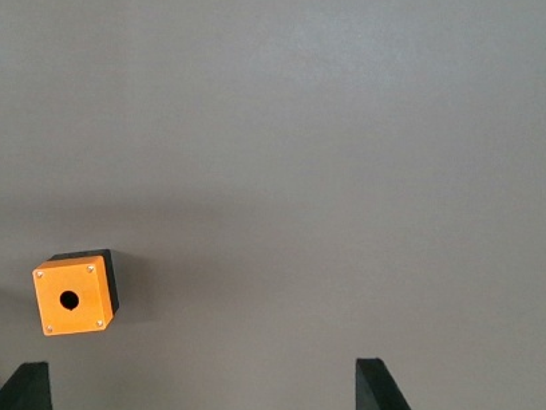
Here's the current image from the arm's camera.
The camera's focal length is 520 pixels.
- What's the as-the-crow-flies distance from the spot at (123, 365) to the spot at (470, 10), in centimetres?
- They're about 58.7 cm apart.
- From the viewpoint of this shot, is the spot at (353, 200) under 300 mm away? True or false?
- False.
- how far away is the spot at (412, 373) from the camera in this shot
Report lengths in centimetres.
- The depth is 66.0 cm.
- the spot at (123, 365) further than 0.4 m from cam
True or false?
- True.
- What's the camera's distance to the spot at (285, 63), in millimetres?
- I'd estimate 584 mm.
